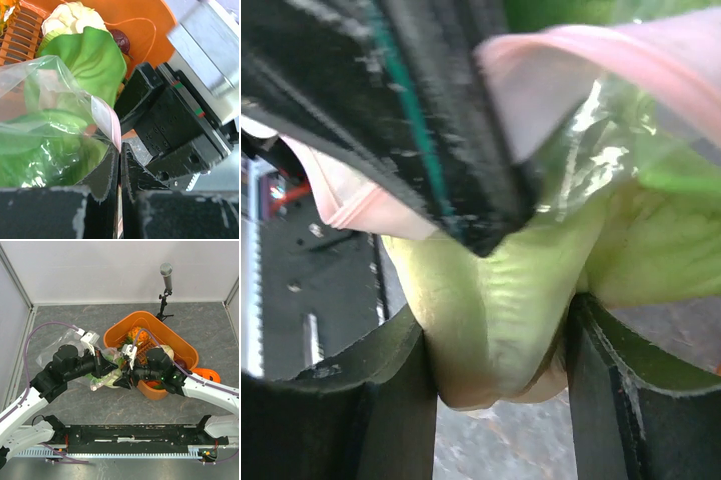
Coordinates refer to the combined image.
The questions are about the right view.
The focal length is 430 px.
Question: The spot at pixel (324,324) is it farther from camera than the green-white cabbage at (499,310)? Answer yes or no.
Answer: yes

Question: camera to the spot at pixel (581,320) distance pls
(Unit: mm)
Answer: About 108 millimetres from the camera.

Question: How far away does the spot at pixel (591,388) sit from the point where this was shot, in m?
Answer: Approximately 0.099 metres.

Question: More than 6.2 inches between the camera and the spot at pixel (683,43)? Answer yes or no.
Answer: no

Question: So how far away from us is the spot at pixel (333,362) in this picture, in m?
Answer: Somewhere near 0.083 metres.

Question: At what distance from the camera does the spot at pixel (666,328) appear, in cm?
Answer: It's roughly 29.3 centimetres from the lens.

